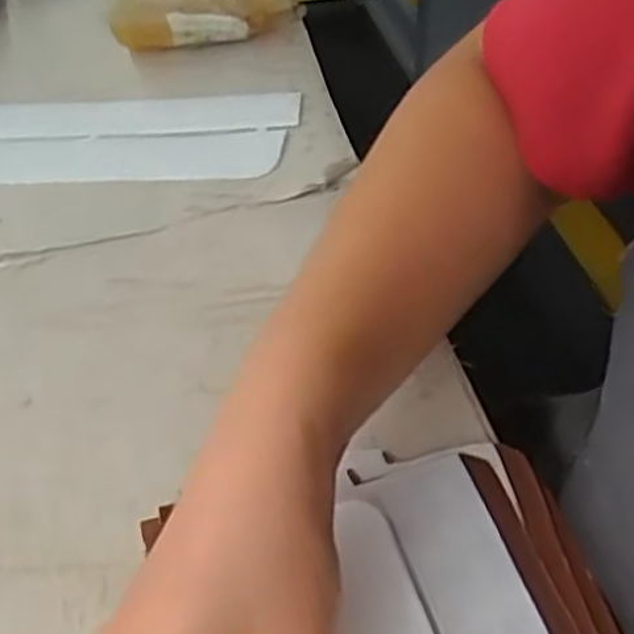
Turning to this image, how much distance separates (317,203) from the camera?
432mm

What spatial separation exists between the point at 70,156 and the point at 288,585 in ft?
1.04

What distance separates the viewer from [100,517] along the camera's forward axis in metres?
0.34

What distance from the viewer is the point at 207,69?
0.53m

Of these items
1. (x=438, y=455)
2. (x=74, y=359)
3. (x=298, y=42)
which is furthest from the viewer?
(x=298, y=42)

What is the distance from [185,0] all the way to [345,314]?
0.29m

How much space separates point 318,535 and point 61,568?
0.413 feet

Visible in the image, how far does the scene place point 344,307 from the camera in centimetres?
28.4

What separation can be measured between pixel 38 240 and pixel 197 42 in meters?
0.17

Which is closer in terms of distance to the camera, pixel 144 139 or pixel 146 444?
pixel 146 444

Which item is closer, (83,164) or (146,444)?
(146,444)

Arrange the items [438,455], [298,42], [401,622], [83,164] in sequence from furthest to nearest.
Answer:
[298,42], [83,164], [438,455], [401,622]

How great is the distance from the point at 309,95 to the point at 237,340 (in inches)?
7.06

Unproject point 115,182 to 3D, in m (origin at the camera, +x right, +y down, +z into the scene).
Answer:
(-0.109, -0.072, 0.449)

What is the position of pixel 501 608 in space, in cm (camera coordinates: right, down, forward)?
(6.1, 9.6, 29.1)

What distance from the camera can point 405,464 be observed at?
334mm

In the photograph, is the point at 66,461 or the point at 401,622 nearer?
the point at 401,622

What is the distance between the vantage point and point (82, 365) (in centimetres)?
38.2

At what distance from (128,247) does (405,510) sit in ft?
0.65

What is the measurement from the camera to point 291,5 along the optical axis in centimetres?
51.0

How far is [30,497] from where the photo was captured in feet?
1.13

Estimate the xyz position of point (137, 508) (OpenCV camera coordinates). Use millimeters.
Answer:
(-70, 74, 335)

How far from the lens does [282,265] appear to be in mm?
411
